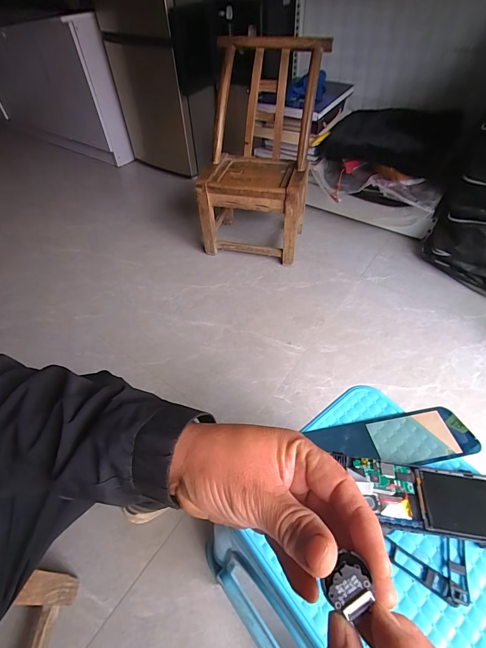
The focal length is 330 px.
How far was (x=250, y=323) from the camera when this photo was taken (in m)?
1.17

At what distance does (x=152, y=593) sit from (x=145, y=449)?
0.67 metres

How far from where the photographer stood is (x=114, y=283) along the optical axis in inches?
52.99

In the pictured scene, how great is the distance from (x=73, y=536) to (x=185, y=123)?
1765mm

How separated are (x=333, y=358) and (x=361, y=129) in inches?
36.28

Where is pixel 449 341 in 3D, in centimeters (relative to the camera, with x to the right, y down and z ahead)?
(67.7, 5.6, 107.0)

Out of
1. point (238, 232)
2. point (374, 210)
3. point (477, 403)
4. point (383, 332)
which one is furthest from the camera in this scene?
point (238, 232)

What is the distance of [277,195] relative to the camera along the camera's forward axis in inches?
44.99

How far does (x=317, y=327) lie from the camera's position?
1147mm

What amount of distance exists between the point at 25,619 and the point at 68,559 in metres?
0.11

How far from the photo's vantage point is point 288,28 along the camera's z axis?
1.28m

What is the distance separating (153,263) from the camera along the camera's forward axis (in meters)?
1.42

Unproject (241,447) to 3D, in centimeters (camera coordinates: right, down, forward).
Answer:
(-0.1, 8.4, 22.1)

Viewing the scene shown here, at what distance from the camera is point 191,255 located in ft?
4.73

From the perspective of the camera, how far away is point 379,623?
0.15 metres

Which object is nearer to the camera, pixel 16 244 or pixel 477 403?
pixel 477 403

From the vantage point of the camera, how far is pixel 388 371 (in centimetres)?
100.8

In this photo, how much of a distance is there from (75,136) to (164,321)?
5.328 feet

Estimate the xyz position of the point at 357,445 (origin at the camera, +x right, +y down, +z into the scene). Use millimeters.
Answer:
(148, 157, 421)

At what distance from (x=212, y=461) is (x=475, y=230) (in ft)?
4.09

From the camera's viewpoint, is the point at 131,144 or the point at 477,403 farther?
the point at 131,144

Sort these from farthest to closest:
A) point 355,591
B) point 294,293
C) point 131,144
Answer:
point 131,144, point 294,293, point 355,591

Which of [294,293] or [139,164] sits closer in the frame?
[294,293]
